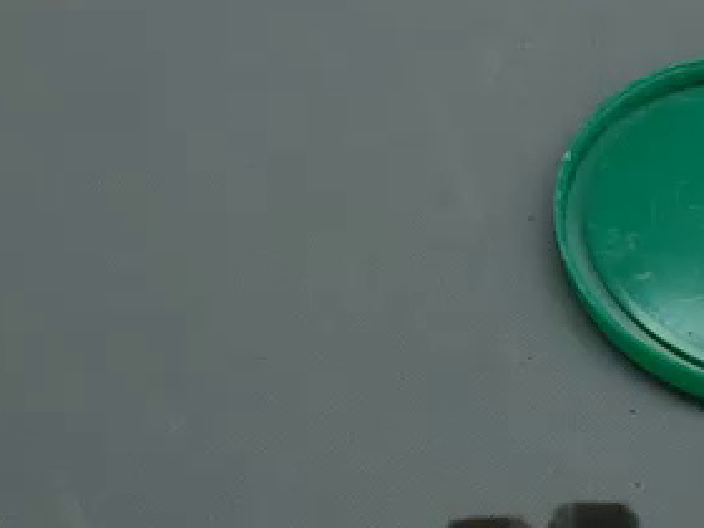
How far does the spot at <504, 406> lie from the point of view of this shot? Report lengths in m.
approximately 0.273 m
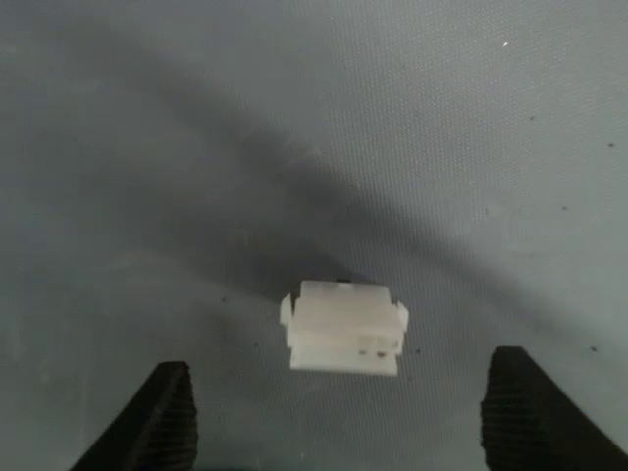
How far does the white terminal at <344, 329> lie from the point of view of this shot? Report lengths in m.
approximately 0.129 m
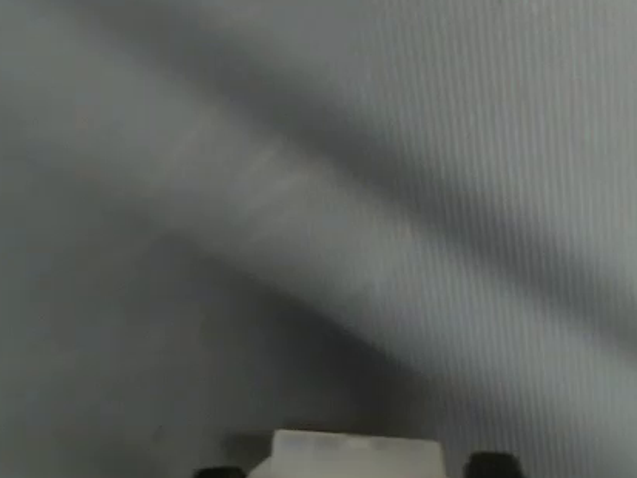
How far does the spot at <526, 225> lie from the point of view of this shot? Report lengths in m.
approximately 0.118 m
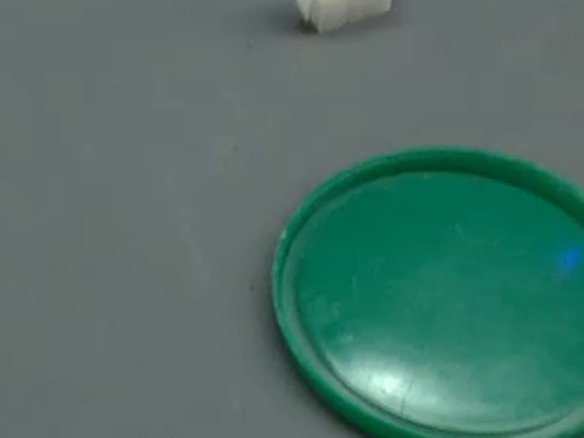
How far does the spot at <338, 20> lie from the point of view of this shot? Report lengths in m.
approximately 0.373 m
